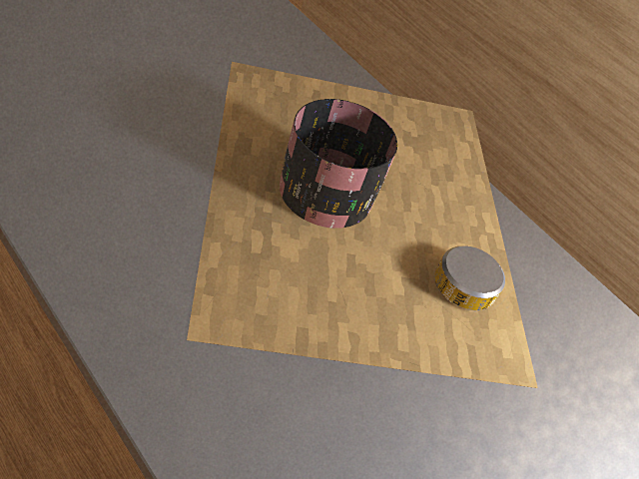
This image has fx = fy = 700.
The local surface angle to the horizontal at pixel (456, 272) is 1°.
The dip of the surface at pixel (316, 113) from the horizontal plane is 90°.
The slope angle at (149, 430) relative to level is 0°.
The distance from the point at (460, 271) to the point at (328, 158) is 10.3 inches.
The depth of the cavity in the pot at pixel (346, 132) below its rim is 4.2 inches.
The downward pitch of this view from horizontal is 46°.
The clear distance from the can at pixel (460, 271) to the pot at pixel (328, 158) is 4.6 inches.
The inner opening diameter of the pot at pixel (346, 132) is 5.3 inches.
